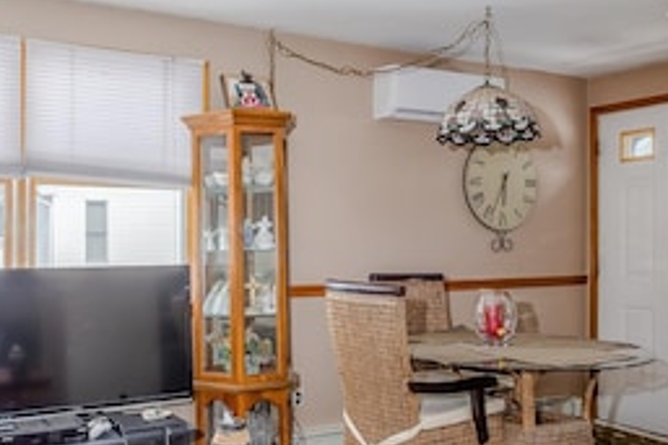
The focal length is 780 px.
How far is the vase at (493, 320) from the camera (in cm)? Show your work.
Opposite edges: (493, 290), (493, 343)
True span ~ 24.1 cm
Apparent span = 343 - 290 = 53 px
Depth = focal length * true span / apparent span = 780 * 24.1 / 53 = 354.7 cm
